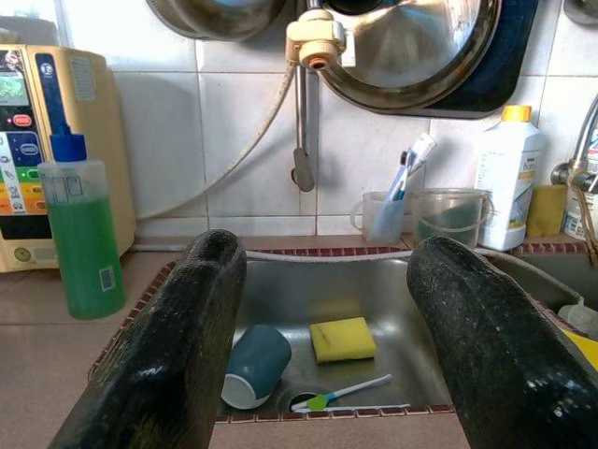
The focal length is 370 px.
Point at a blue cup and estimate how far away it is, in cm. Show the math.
Position in the image: (257, 364)
Opposite edges: (235, 408), (273, 327)
Apparent size = √((273 - 235)² + (408 - 327)²) = 89 px
Real size ≈ 11.5 cm
Depth = focal length × real size / apparent size = 370 × 11.5 / 89 = 47.8 cm
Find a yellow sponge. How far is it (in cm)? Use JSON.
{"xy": [342, 340], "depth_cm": 59.4}
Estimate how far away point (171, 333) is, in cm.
6.1
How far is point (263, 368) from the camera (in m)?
0.491
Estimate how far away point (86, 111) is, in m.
0.446
